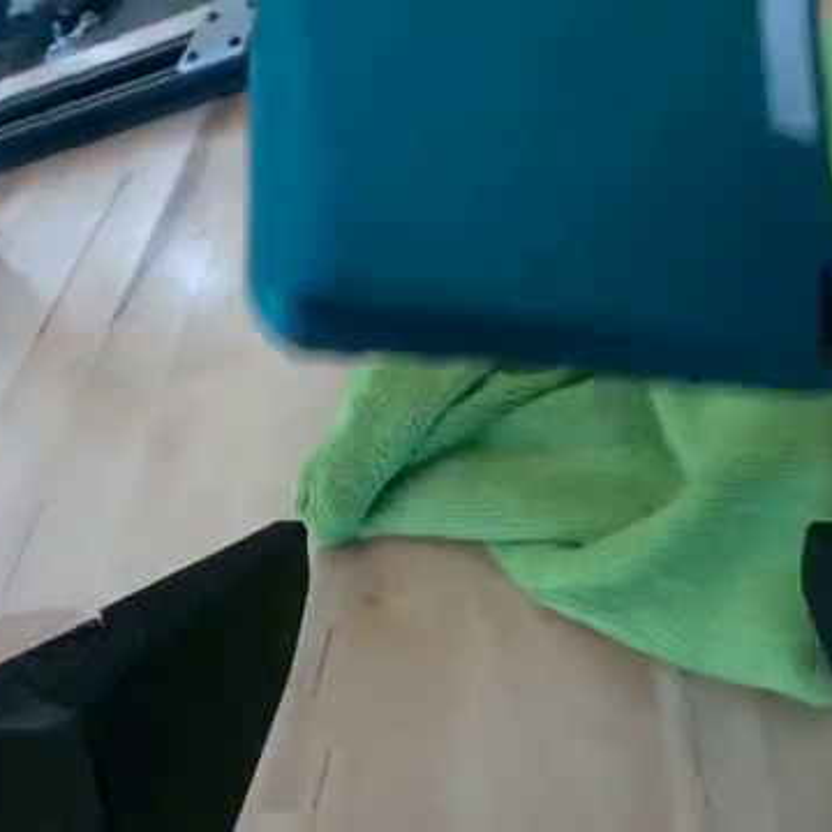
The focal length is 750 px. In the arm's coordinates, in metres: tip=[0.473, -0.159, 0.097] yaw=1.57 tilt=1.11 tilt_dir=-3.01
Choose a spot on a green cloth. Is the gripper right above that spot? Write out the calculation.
Green cloth: pixel (639, 488)
Spot straight below the gripper: (632, 756)
Gap right in the picture ≈ 0.011 m
Gap up in the picture ≈ 0.060 m
Picture right, in the arm's axes = (cos(yaw), sin(yaw)) = (cos(1.57), sin(1.57)) = (0.001, 1.000)
Picture up, in the arm's axes = (-sin(yaw), cos(yaw)) = (-1.000, 0.001)
Move = gap right × picture right + gap up × picture up = 0.011 × (0.001, 1.000) + 0.060 × (-1.000, 0.001) = (-0.060, 0.011) m
Goal = tip + move = (0.473, -0.159) + (-0.060, 0.011) = (0.413, -0.148) m
Distance to move = √((-0.060)² + 0.011²) = 0.061 m
Lined up (within 0.02 m)? 0.061 ≥ 0.02, so no
